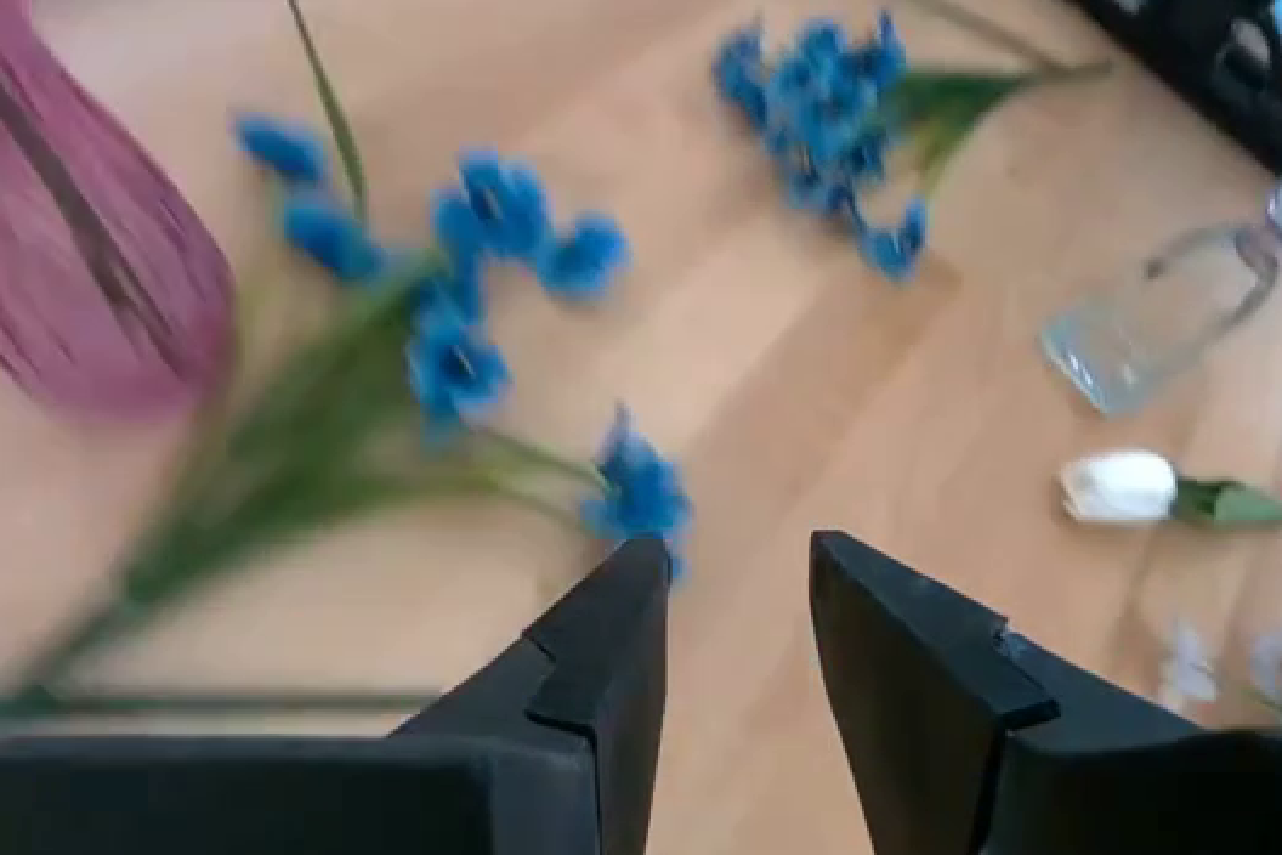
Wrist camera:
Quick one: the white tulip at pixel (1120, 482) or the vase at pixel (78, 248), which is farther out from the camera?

white tulip

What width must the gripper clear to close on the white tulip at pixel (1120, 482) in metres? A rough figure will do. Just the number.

0.03

